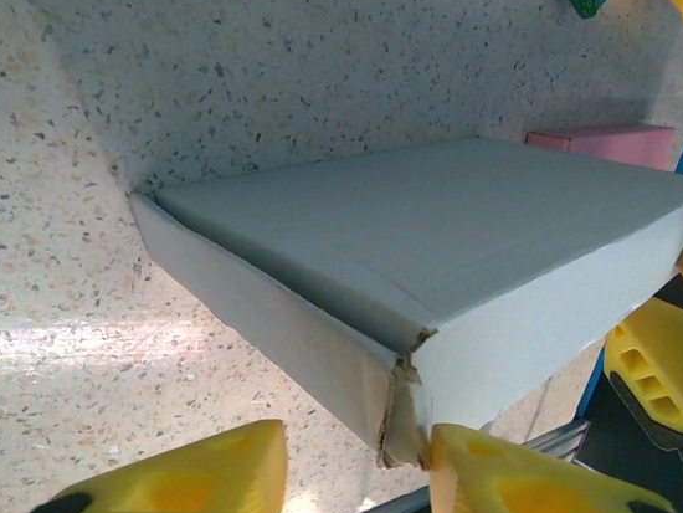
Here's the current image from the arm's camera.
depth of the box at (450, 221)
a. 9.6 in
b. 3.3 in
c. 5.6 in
c
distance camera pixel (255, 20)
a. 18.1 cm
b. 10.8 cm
a
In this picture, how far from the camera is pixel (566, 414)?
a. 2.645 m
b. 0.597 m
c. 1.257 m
b
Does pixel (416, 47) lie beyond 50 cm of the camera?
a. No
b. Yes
a
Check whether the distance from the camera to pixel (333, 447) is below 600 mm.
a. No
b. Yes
b
